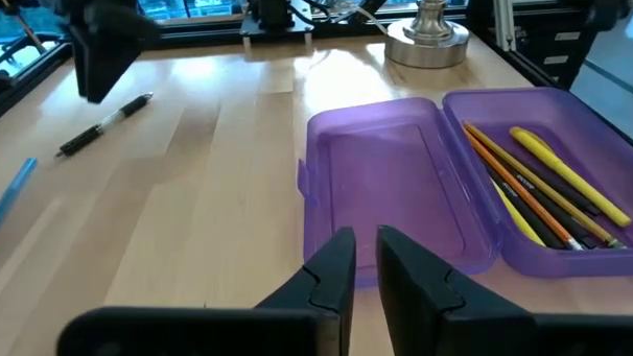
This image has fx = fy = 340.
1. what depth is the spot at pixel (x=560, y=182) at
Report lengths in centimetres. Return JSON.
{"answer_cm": 29.9}
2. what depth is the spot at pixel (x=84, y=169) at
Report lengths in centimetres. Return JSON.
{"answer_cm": 35.6}
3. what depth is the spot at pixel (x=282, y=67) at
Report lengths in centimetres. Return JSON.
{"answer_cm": 52.6}
